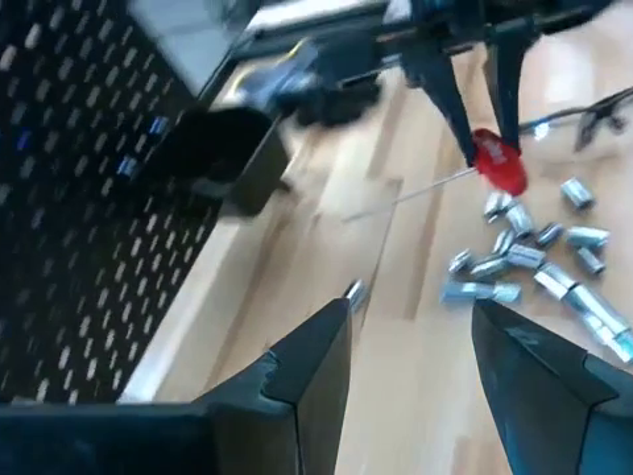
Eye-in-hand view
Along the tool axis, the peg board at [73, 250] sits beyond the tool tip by 210 mm.
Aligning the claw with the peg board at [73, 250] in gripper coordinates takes 246 mm left and 63 mm down.
